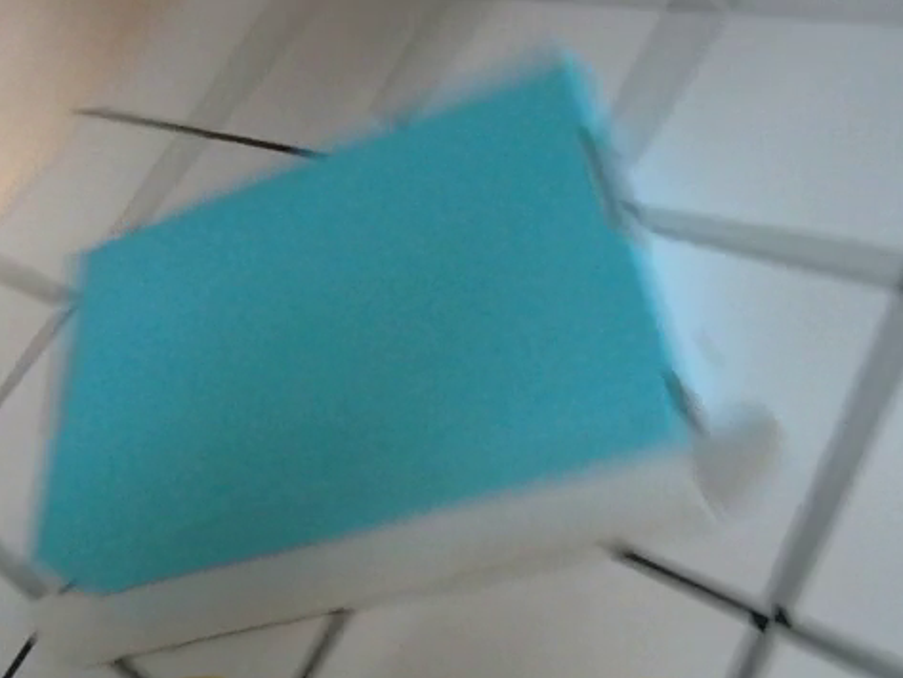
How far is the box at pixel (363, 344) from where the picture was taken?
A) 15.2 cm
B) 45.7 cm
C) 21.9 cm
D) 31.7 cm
C)
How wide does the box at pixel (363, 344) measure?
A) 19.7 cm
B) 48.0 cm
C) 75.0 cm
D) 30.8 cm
A)
